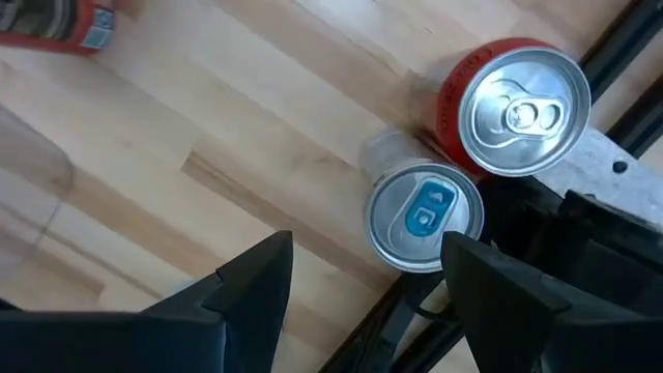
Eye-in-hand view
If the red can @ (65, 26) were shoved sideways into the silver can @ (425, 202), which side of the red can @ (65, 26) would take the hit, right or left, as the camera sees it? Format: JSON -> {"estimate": "right"}
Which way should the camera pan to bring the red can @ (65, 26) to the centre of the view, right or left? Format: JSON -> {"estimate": "left"}
